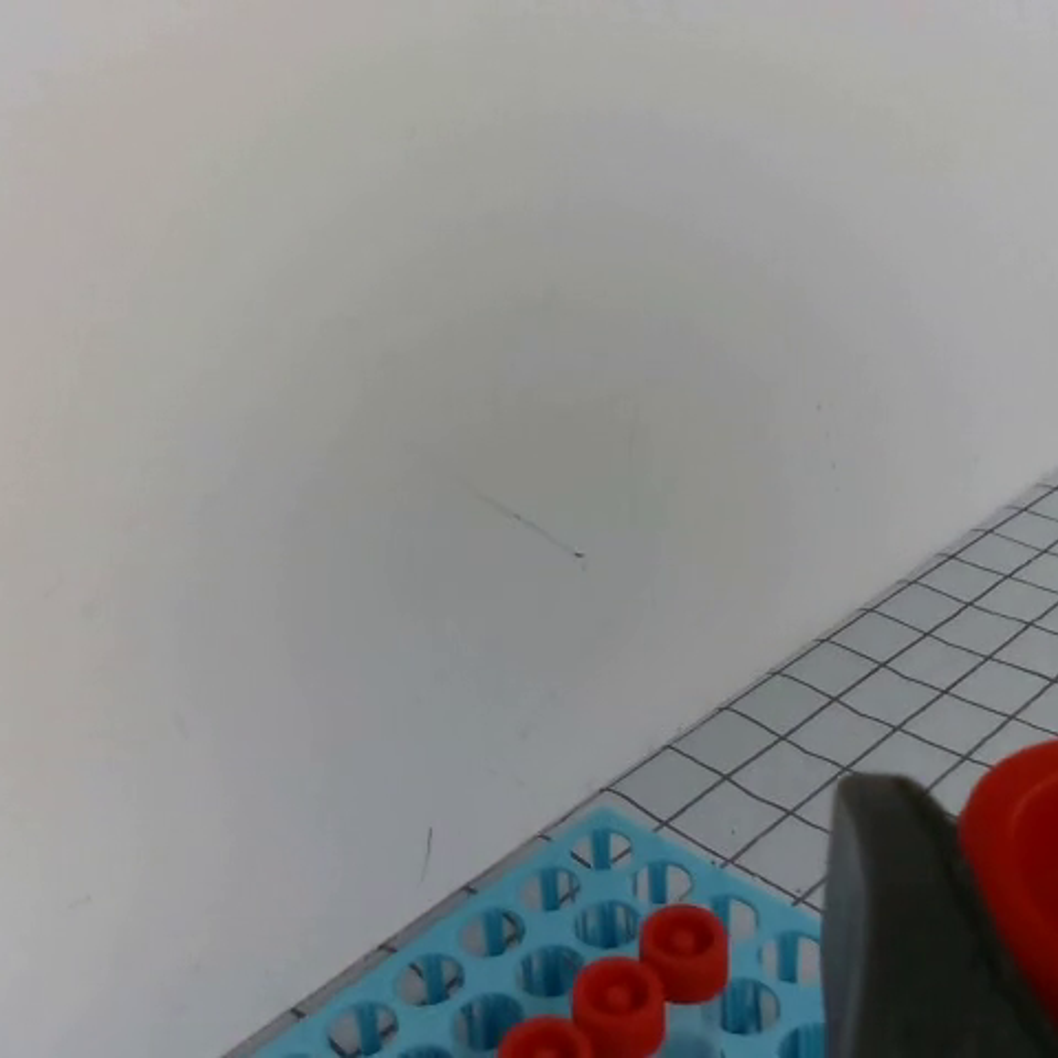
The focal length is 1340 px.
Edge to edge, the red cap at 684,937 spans 0.029 m.
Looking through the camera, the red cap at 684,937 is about 0.461 m away.
